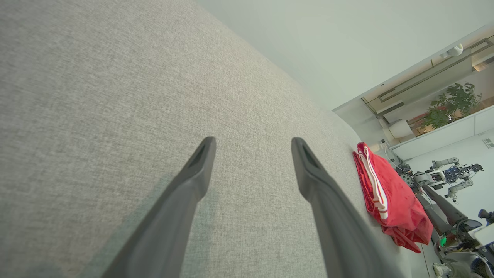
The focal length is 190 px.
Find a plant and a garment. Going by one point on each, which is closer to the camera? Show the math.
Plant: at (455, 104), depth ≈ 308.8 cm
Garment: at (393, 205), depth ≈ 33.9 cm
Compare the depths: 33.9 < 308.8
Closer: garment
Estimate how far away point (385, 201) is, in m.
0.337
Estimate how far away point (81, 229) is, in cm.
8.9
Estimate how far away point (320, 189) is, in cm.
7.4
